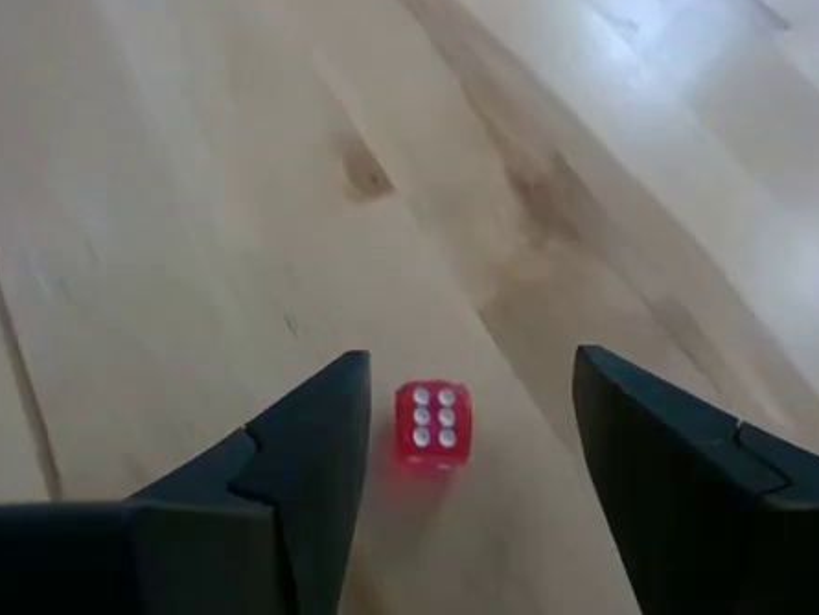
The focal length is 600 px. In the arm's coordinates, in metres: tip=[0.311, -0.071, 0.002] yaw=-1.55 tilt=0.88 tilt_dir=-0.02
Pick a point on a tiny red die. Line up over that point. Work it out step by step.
Tiny red die: pixel (431, 426)
Where the gripper would land: (475, 406)
Offset right in the picture ~ -0.010 m
Offset up in the picture ~ -0.009 m
Picture right, in the arm's axes = (cos(yaw), sin(yaw)) = (cos(-1.55), sin(-1.55)) = (0.021, -1.000)
Picture up, in the arm's axes = (-sin(yaw), cos(yaw)) = (1.000, 0.021)
Move = offset right * picture right + offset up * picture up = -0.010 * (0.021, -1.000) + (-0.009) * (1.000, 0.021) = (-0.009, 0.010) m
Goal = tip + move = (0.311, -0.071) + (-0.009, 0.010) = (0.302, -0.061) m
Length of the move = sqrt((-0.009)**2 + 0.010**2) = 0.013 m
Lined up already (within 0.02 m)? 0.013 < 0.02, so yes
